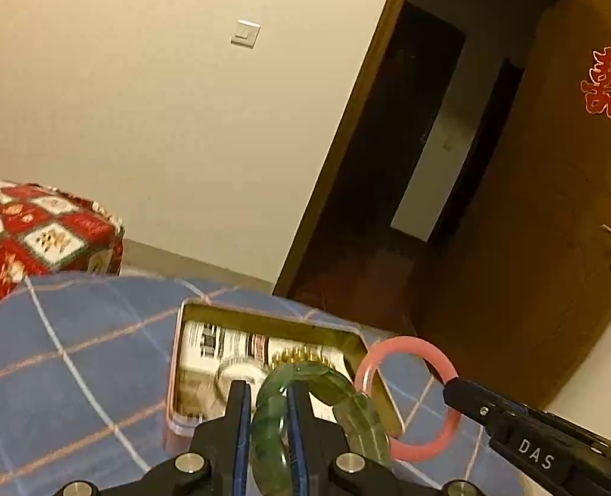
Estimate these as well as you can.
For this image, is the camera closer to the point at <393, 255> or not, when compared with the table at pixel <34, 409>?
Nope
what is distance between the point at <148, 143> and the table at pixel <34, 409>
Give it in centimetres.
128
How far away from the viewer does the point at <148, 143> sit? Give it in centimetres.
130
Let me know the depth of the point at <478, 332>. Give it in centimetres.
140
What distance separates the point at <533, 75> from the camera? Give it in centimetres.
139
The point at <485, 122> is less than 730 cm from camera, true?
Yep
